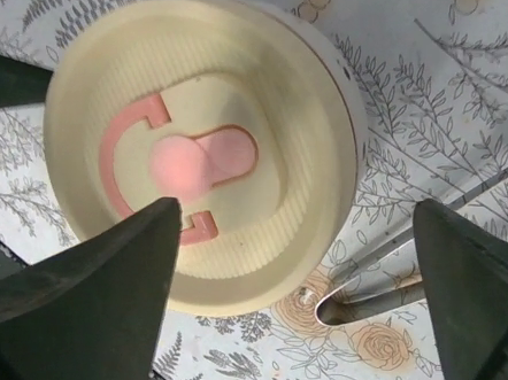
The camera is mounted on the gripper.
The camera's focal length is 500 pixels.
* **the cream-lidded bowl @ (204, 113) left/right from fingers:** 3cm left
* **the cream-lidded bowl approach-axis distance ahead of gripper:** 3cm
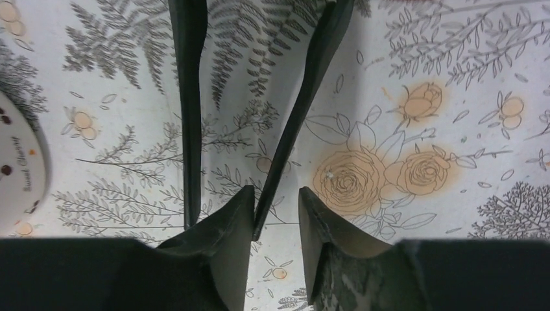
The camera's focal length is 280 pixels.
* **the cream-lidded bowl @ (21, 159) left/right from fingers:** 13cm left
* **the cream-lidded bowl approach-axis distance ahead of gripper:** 1cm
